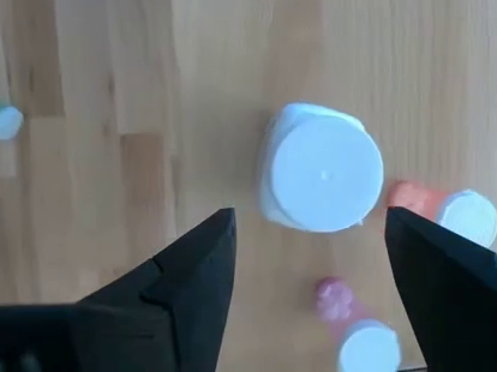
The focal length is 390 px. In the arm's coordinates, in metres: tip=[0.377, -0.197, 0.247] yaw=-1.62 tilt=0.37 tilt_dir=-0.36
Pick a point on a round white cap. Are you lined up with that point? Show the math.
Round white cap: pixel (327, 169)
Going straight down, the gripper lands at: (305, 212)
Offset right in the image ~ 0.006 m
Offset up in the image ~ 0.014 m
Image right, in the arm's axes = (cos(yaw), sin(yaw)) = (cos(-1.62), sin(-1.62)) = (-0.049, -0.999)
Image up, in the arm's axes = (-sin(yaw), cos(yaw)) = (0.999, -0.049)
Move = offset right * image right + offset up * image up = 0.006 * (-0.049, -0.999) + 0.014 * (0.999, -0.049) = (0.014, -0.007) m
Goal = tip + move = (0.377, -0.197) + (0.014, -0.007) = (0.391, -0.204) m
Length of the move = sqrt(0.014**2 + (-0.007)**2) = 0.016 m
Lined up (within 0.02 m)? 0.016 < 0.02, so yes
